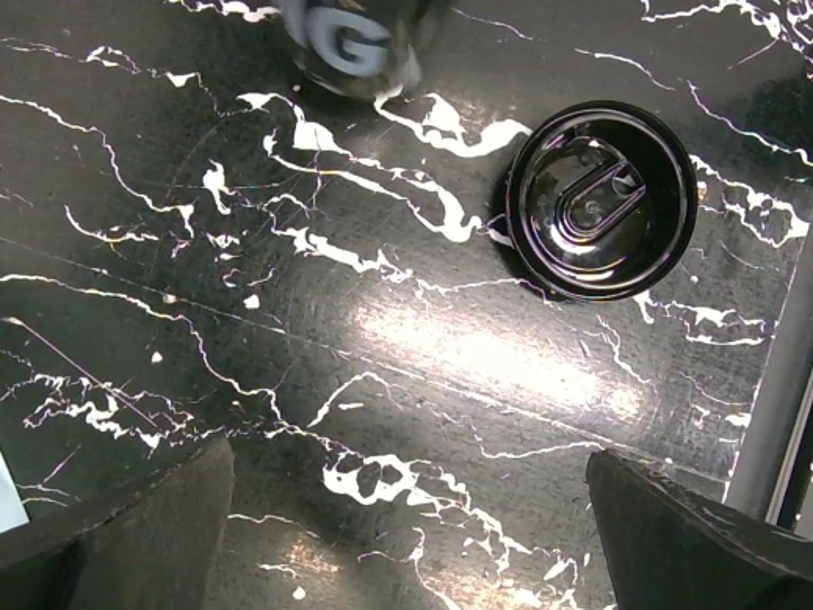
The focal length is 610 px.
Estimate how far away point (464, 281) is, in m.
0.292
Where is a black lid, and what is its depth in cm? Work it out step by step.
Location: (602, 188)
Endpoints: (601, 102), (601, 298)
Size in pixels = 298 - 102 = 196 px
True size ~ 8.7 cm
Depth = focal length * true size / size in pixels = 610 * 8.7 / 196 = 27.1 cm
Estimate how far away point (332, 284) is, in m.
0.282
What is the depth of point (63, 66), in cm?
26.1
